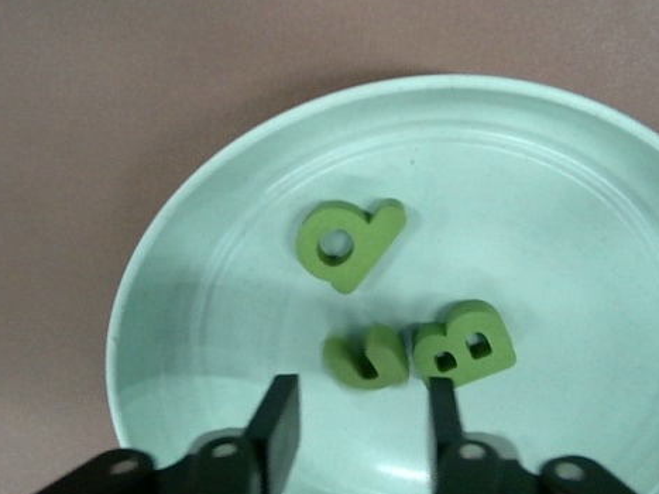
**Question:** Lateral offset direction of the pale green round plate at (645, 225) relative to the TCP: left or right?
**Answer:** Right for the pale green round plate at (645, 225).

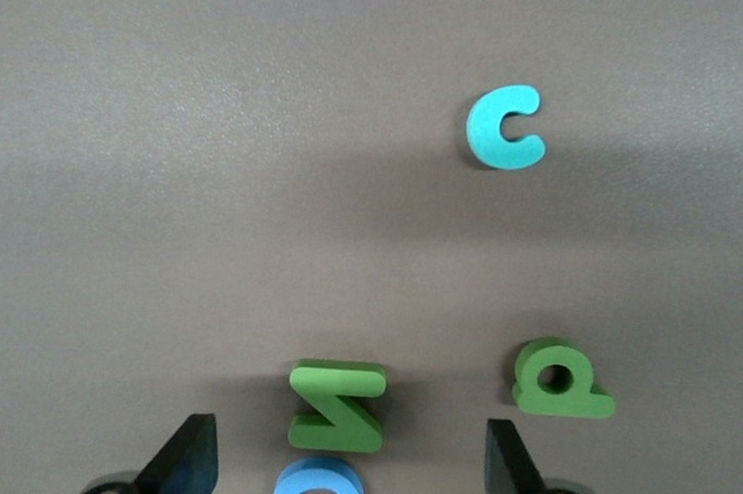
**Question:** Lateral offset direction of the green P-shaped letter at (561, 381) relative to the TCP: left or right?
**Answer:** Right for the green P-shaped letter at (561, 381).

